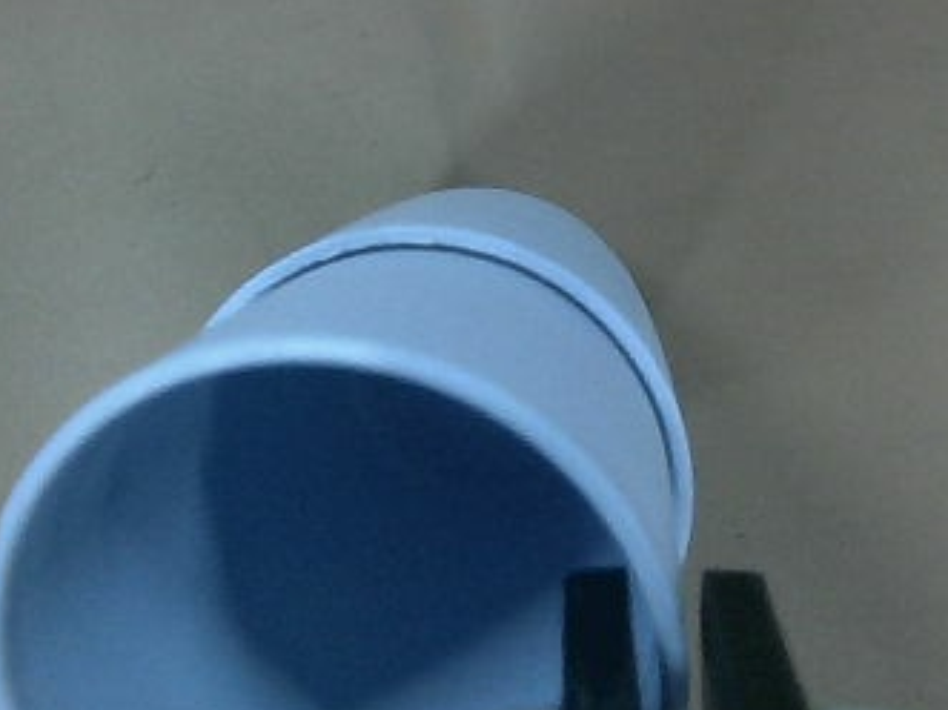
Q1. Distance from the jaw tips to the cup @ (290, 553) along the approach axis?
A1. about 51 mm

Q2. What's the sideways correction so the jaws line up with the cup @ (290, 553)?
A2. 56 mm left

